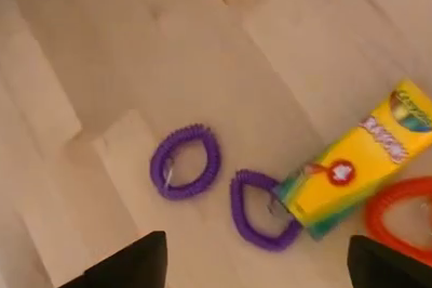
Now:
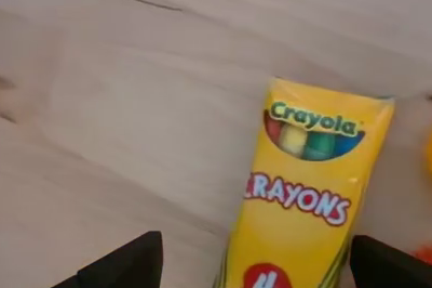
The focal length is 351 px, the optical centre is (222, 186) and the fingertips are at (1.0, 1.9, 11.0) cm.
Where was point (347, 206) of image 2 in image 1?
[405, 157]
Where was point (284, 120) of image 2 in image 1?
[401, 100]
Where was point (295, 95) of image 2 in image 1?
[413, 92]
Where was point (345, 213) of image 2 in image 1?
[402, 159]
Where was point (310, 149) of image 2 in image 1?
[405, 121]
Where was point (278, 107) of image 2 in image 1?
[401, 93]
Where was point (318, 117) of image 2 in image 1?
[418, 108]
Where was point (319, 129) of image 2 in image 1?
[415, 114]
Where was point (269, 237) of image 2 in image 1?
[359, 149]
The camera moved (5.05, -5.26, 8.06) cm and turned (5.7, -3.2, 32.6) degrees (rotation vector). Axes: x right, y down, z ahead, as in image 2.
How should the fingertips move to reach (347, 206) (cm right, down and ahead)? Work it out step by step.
Same point in image 1: (405, 157)
Lens distortion: small
With the camera's turn undone = (405, 157) rotated by (-5.7, 3.2, -32.6) degrees = (390, 89)
Parallax in y = 89 - 206 = -117 px
Pixels from centre = 89 - 186 = -97 px
Depth = (focal length × move down - pixels from centre × move ahead) / parallax = (351 × (-5.26) - (-97) × 8.06) / (-117) = (-1846.26 - (-781.82)) / (-117) = -1064.44 / (-117) = 9.1 cm
Right of the camera = (x - centre x) × depth / focal length = (347 - 222) × 9.1 / 351 = 3.2 cm
Down from the camera = (y - centre y) × depth / focal length = (206 - 186) × 9.1 / 351 = 0.5 cm
From the fingertips = (right, down, depth) - fingertips = (3.2, 0.5, 9.1) - (1.0, 1.9, 11.0) = (2.2, -1.4, -1.9) cm
Is that point where the fingertips would close? no
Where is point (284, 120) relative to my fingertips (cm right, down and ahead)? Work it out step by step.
Same point in image 1: (401, 100)
Lens distortion: small
With the camera's turn undone = (401, 100) rotated by (-5.7, 3.2, -32.6) degrees = (354, 46)
Parallax in y = 46 - 120 = -74 px
Pixels from centre = 46 - 186 = -140 px
Depth = (focal length × move down - pixels from centre × move ahead) / parallax = (351 × (-5.26) - (-140) × 8.06) / (-74) = (-1846.26 - (-1128.4)) / (-74) = -717.86 / (-74) = 9.7 cm
Right of the camera = (x - centre x) × depth / focal length = (284 - 222) × 9.7 / 351 = 1.7 cm
Down from the camera = (y - centre y) × depth / focal length = (120 - 186) × 9.7 / 351 = -1.8 cm
From the fingertips = (right, down, depth) - fingertips = (1.7, -1.8, 9.7) - (1.0, 1.9, 11.0) = (0.7, -3.7, -1.3) cm
Is that point where the fingertips would close? no
